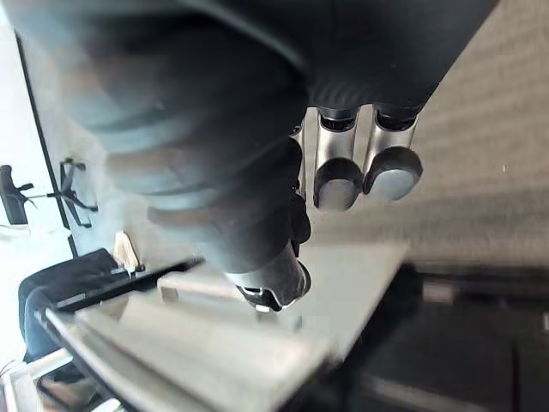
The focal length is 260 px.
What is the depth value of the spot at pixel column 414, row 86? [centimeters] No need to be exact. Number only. 8
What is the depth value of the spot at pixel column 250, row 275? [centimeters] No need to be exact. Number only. 8
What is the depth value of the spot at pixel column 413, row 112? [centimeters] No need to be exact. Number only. 10
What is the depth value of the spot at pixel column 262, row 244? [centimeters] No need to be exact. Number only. 7
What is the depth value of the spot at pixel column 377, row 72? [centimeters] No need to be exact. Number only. 7
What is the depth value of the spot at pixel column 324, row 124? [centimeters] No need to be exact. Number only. 12
